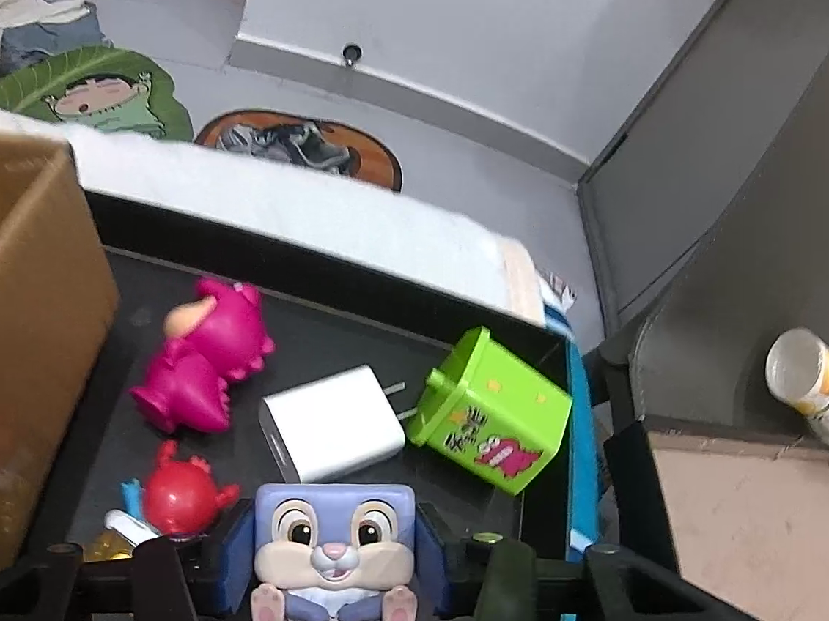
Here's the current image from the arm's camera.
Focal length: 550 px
Prompt: A curtain drawn across the picture starting from the left side would cover which first, the white charger or the green toy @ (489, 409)?
Response: the white charger

Prompt: In a horizontally flipped copy of this photo, is the green toy to the right or left of the white charger?
Response: left

